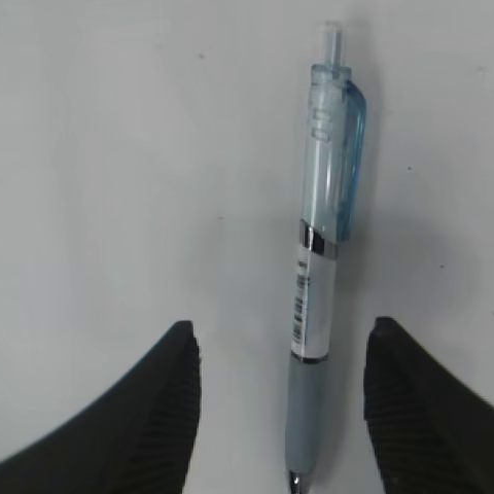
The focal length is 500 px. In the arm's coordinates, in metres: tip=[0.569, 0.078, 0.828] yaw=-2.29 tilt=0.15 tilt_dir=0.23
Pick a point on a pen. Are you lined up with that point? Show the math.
Pen: pixel (337, 103)
Going straight down, the gripper lands at: (289, 281)
Offset right in the image ≈ 0.012 m
Offset up in the image ≈ 0.050 m
Image right, in the arm's axes = (cos(yaw), sin(yaw)) = (cos(-2.29), sin(-2.29)) = (-0.659, -0.752)
Image up, in the arm's axes = (-sin(yaw), cos(yaw)) = (0.752, -0.659)
Move = offset right * image right + offset up * image up = 0.012 * (-0.659, -0.752) + 0.050 * (0.752, -0.659) = (0.030, -0.042) m
New position = tip + move = (0.569, 0.078) + (0.030, -0.042) = (0.599, 0.036) m
Length of the move = sqrt(0.030^2 + (-0.042)^2) = 0.052 m
Lined up (within 0.02 m)? 0.052 >= 0.02, so no
